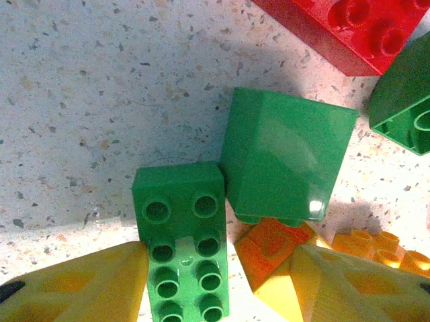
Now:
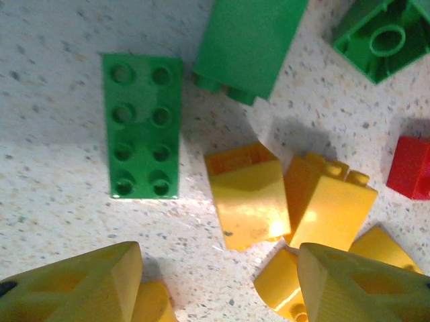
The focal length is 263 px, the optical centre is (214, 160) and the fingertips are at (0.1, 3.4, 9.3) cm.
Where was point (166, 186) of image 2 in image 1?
[219, 312]
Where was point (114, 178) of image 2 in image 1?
[161, 316]
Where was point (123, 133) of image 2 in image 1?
[166, 270]
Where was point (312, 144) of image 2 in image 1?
[353, 219]
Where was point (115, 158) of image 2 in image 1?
[159, 296]
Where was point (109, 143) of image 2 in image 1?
[151, 282]
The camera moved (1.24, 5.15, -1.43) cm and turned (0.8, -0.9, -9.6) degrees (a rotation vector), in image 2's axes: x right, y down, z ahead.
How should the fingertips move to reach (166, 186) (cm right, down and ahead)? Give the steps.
In image 1: (219, 312)
Lens distortion: small
Corrected for the turn = (219, 312) rotated by (-0.8, 0.9, 9.6) degrees = (197, 316)
Disparity in y = 316 - 186 = 130 px
Pixels from centre = 316 - 160 = 156 px
Depth = (focal length * move down - pixels from centre * move ahead) / disparity = (263 * 5.15 - 156 * (-1.43)) / 130 = (1354.45 - (-223.08)) / 130 = 1577.53 / 130 = 12.1 cm
Right of the camera = (x - centre x) * depth / focal length = (166 - 214) * 12.1 / 263 = -2.2 cm
Down from the camera = (y - centre y) * depth / focal length = (186 - 160) * 12.1 / 263 = 1.2 cm
From the fingertips = (right, down, depth) - fingertips = (-2.2, 1.2, 12.1) - (0.1, 3.4, 9.3) = (-2.3, -2.2, 2.8) cm
Between the fingers? no
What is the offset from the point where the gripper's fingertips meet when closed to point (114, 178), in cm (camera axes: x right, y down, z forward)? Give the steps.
In image 1: (161, 316)
Lens distortion: small
Corrected for the turn = (161, 316) rotated by (-0.8, 0.9, 9.6) degrees = (139, 310)
Disparity in y = 310 - 178 = 132 px
Pixels from centre = 310 - 160 = 150 px
Depth = (focal length * move down - pixels from centre * move ahead) / disparity = (263 * 5.15 - 150 * (-1.43)) / 132 = (1354.45 - (-214.5)) / 132 = 1568.95 / 132 = 11.9 cm
Right of the camera = (x - centre x) * depth / focal length = (114 - 214) * 11.9 / 263 = -4.5 cm
Down from the camera = (y - centre y) * depth / focal length = (178 - 160) * 11.9 / 263 = 0.8 cm
From the fingertips = (right, down, depth) - fingertips = (-4.5, 0.8, 11.9) - (0.1, 3.4, 9.3) = (-4.6, -2.6, 2.6) cm
Between the fingers? no
